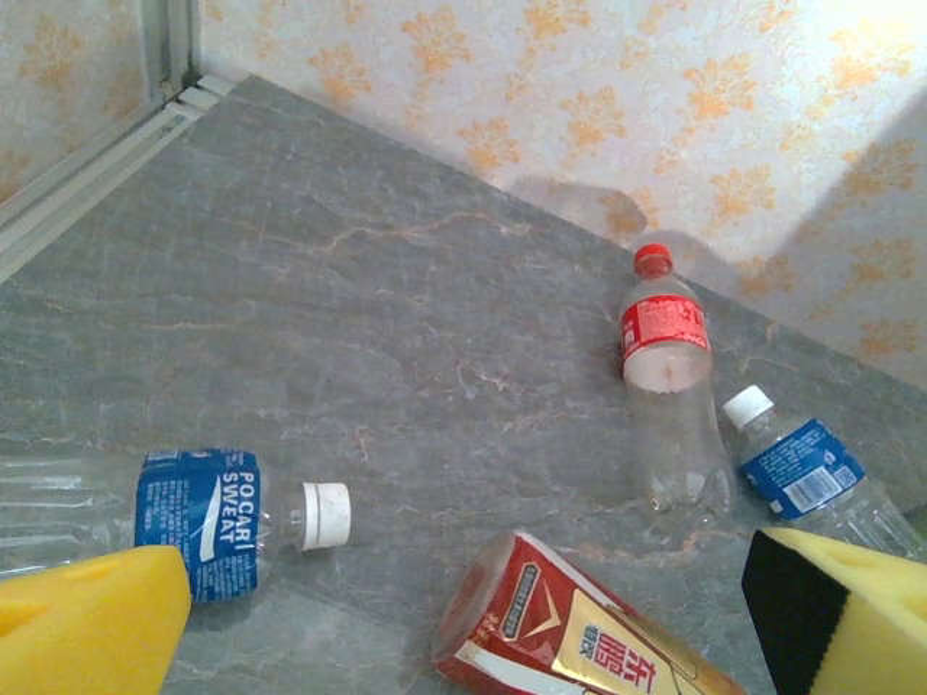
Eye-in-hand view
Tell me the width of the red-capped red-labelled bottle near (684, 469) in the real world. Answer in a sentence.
A gripper closing on the red-capped red-labelled bottle near (684, 469) needs an opening of about 6 cm.
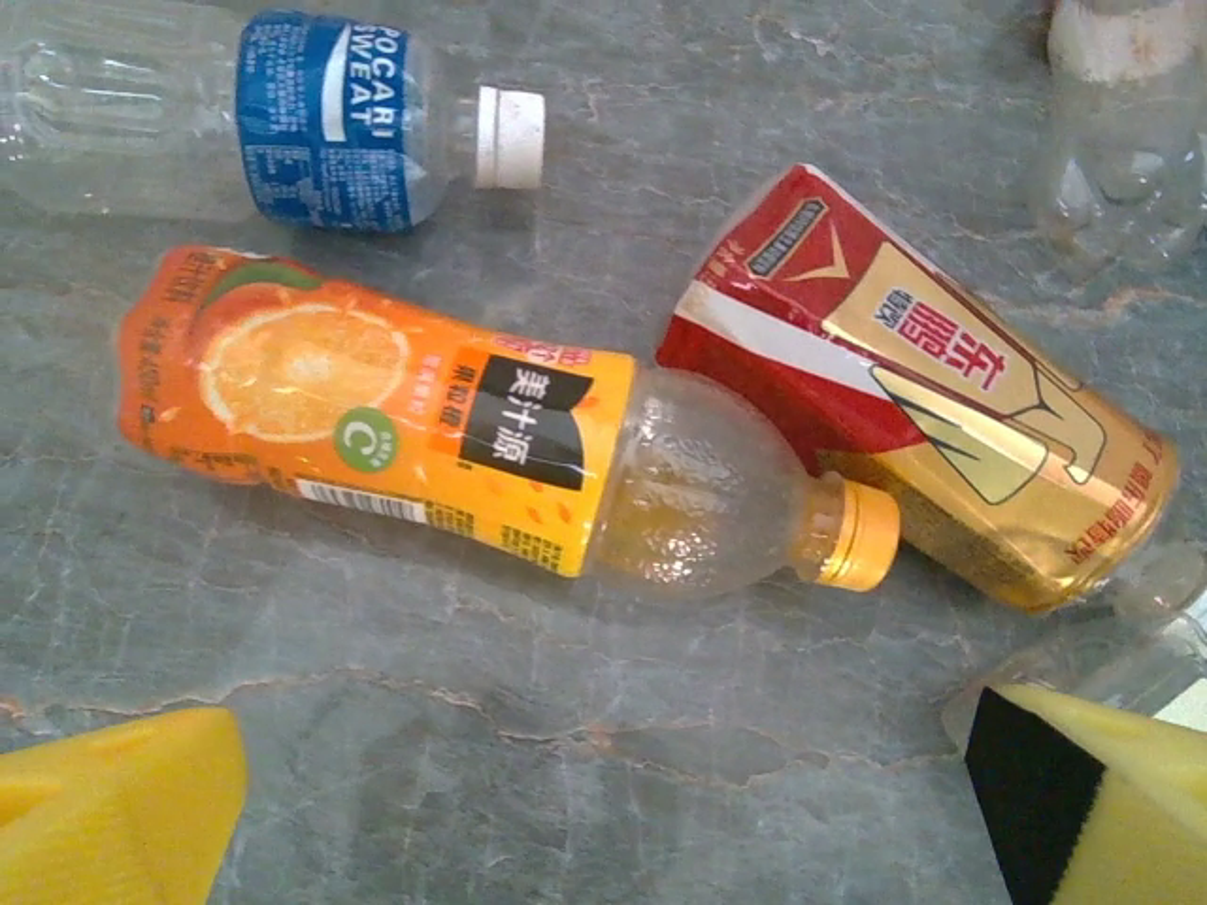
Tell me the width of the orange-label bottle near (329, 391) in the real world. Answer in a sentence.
A gripper closing on the orange-label bottle near (329, 391) needs an opening of about 6 cm.
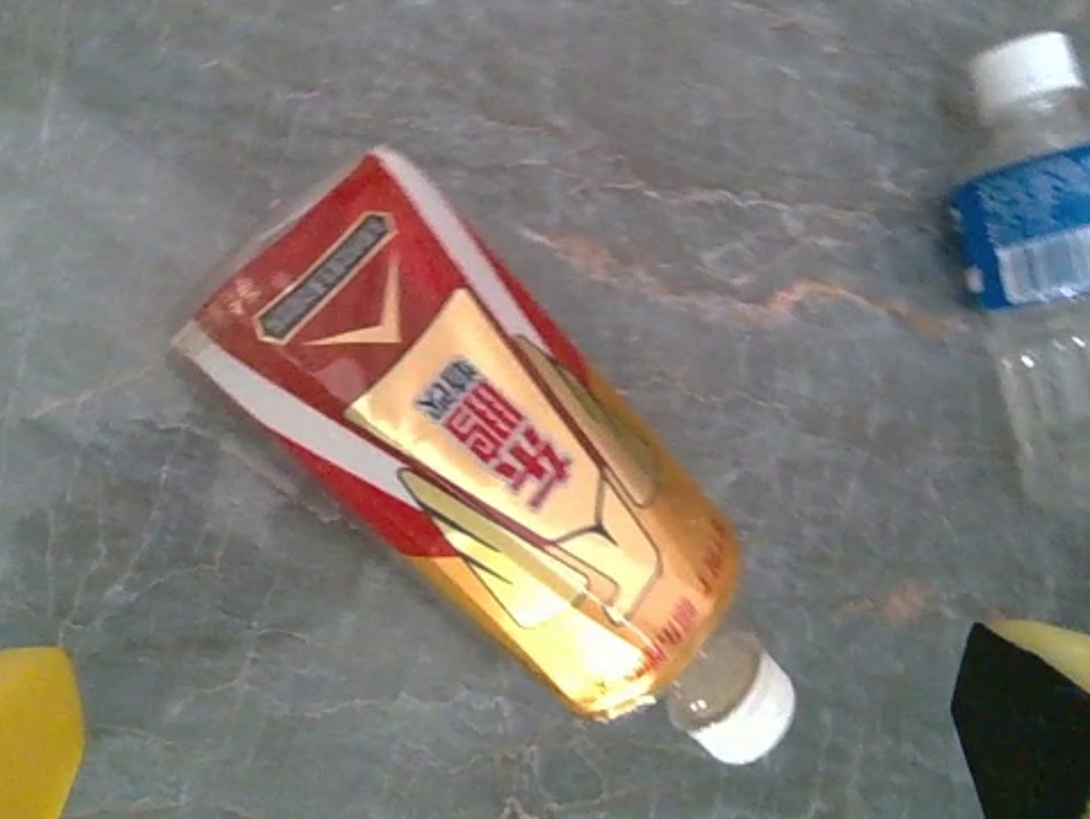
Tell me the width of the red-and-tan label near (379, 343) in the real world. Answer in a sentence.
A gripper closing on the red-and-tan label near (379, 343) needs an opening of about 6 cm.
